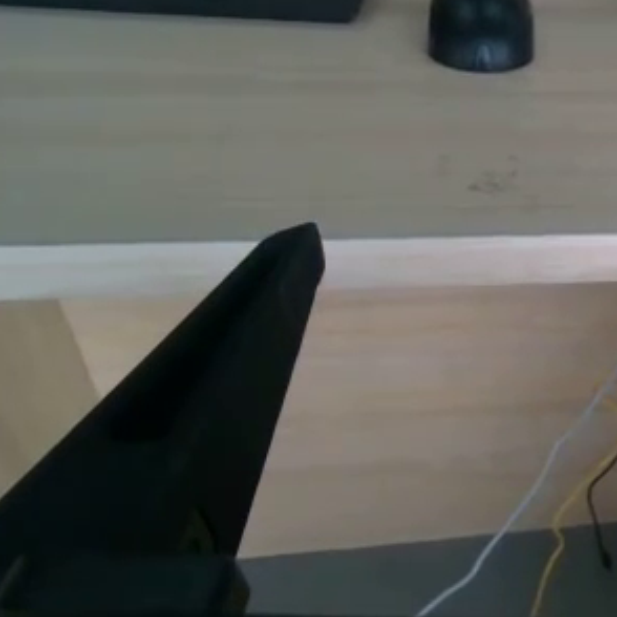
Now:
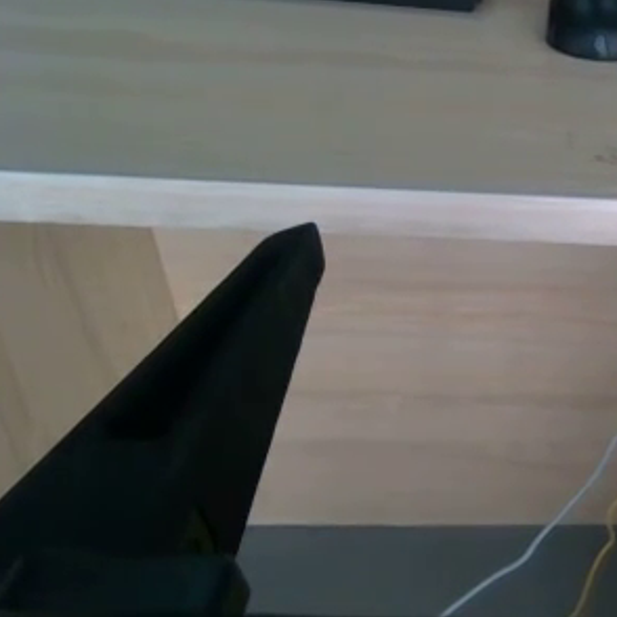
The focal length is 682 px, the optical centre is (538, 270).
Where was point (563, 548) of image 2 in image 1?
[515, 554]
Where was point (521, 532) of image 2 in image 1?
[471, 542]
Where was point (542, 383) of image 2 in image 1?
[478, 393]
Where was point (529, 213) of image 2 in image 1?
[395, 255]
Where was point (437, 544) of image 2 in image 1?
[383, 565]
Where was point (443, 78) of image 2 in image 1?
[308, 102]
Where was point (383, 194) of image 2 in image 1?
[224, 245]
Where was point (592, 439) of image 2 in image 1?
[535, 445]
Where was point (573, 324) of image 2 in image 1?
[505, 332]
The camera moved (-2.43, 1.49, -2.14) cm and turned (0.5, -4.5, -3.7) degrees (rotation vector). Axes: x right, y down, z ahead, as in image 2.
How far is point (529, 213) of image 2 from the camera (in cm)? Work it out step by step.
Match in image 1: (395, 255)
Lens distortion: small
With the camera's turn undone = (395, 255) rotated by (-0.5, 4.5, 3.7) degrees = (451, 254)
Parallax in x = 451 - 529 = -78 px
Pixels from centre = 451 - 538 = -87 px
Depth = (focal length * move right - pixels from centre * move ahead) / parallax = (682 * (-2.43) - (-87) * (-2.14)) / (-78) = (-1657.26 - 186.18) / (-78) = -1843.44 / (-78) = 23.6 cm
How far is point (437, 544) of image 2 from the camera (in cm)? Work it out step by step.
Match in image 1: (383, 565)
Lens distortion: small
With the camera's turn undone = (383, 565) rotated by (-0.5, 4.5, 3.7) degrees = (419, 559)
Parallax in x = 419 - 437 = -18 px
Pixels from centre = 419 - 538 = -119 px
Depth = (focal length * move right - pixels from centre * move ahead) / parallax = (682 * (-2.43) - (-119) * (-2.14)) / (-18) = (-1657.26 - 254.66) / (-18) = -1911.92 / (-18) = 106.2 cm
